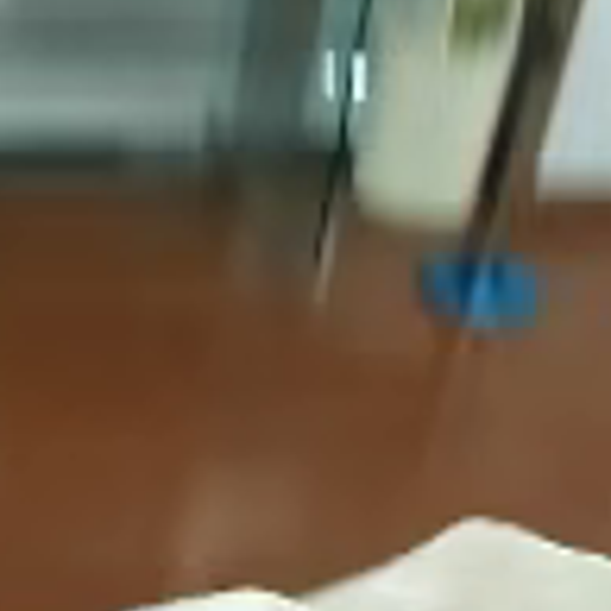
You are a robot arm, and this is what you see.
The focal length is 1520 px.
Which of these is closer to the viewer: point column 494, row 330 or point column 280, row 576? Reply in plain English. Of point column 280, row 576 and point column 494, row 330, the one nearer the lens is point column 280, row 576.
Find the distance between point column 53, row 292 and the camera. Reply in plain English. From the look of it, point column 53, row 292 is 1.28 metres from the camera.
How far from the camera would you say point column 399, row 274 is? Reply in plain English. In camera coordinates, point column 399, row 274 has a depth of 1.39 metres.
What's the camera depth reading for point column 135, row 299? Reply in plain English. In camera coordinates, point column 135, row 299 has a depth of 1.29 metres.
